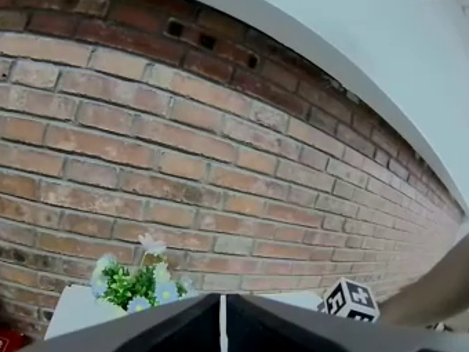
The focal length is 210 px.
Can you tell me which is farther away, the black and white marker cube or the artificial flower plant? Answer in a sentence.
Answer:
It would be the artificial flower plant.
